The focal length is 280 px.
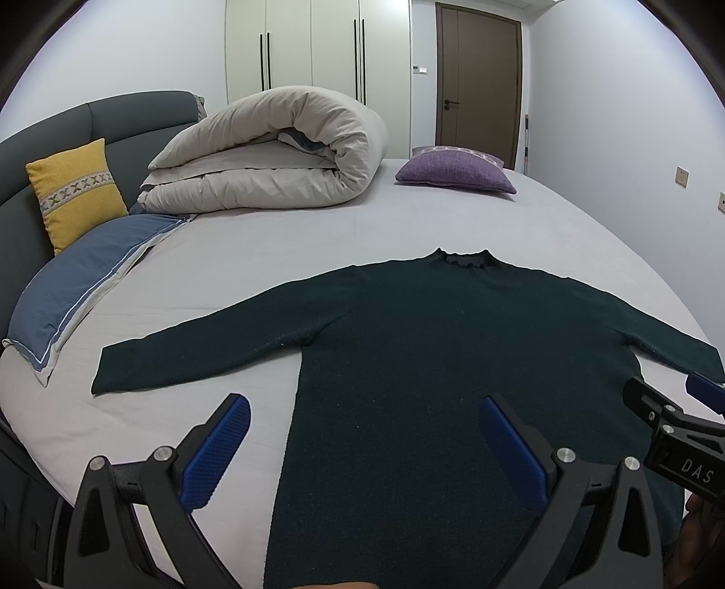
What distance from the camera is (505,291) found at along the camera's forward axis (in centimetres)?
40.3

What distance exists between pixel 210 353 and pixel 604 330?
1.863ft

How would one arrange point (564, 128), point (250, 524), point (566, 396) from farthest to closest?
point (564, 128), point (566, 396), point (250, 524)

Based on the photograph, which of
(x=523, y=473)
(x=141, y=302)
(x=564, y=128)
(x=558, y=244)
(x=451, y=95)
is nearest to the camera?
(x=523, y=473)

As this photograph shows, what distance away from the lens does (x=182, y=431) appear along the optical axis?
0.23 m

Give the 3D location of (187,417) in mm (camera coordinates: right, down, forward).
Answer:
(-192, 114, 247)

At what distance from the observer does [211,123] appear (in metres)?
0.64

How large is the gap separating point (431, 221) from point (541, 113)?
8.351ft

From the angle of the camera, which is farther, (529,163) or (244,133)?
(529,163)

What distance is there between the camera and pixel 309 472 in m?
0.20

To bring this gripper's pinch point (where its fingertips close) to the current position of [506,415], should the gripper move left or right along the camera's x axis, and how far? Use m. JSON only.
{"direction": "right", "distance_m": 0.054}

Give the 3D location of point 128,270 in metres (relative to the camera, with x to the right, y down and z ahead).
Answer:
(-0.642, -0.118, 0.558)

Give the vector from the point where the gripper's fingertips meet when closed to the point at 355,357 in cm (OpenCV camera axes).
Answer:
(-0.8, 1.2, 16.7)

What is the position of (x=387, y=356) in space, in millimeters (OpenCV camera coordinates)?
(26, 46, 298)

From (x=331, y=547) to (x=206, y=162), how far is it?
40.19 inches

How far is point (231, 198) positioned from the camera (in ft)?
2.42

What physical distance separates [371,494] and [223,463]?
14.7cm

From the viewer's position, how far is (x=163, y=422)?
0.24 metres

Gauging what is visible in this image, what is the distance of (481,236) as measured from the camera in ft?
1.90

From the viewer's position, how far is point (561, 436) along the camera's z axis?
0.21 metres

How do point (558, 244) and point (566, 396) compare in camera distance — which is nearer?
point (566, 396)

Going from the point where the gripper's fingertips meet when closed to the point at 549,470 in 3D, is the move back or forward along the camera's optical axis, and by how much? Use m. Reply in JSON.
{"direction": "back", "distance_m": 0.072}

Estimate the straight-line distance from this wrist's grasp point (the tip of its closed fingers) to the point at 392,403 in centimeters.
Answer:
13.5

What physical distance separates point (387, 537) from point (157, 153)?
5.455 feet

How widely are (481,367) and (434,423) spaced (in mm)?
89

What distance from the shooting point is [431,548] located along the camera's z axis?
0.15 meters

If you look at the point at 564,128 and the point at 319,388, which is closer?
the point at 319,388
